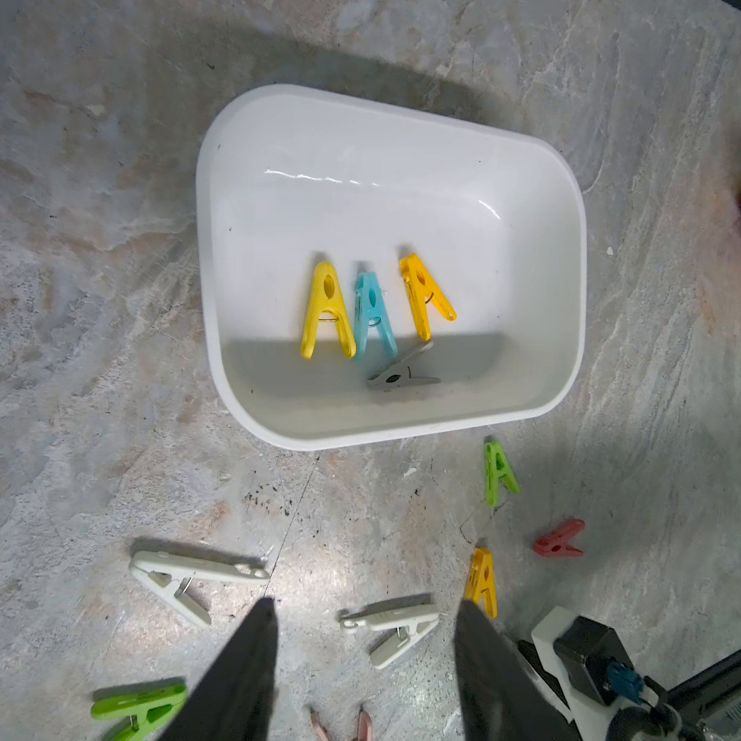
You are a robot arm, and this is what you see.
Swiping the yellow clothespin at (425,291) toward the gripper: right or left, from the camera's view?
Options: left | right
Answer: left
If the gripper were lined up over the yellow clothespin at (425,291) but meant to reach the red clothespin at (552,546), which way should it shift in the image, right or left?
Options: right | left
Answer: right
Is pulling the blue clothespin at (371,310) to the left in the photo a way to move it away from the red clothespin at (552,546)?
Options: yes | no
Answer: yes
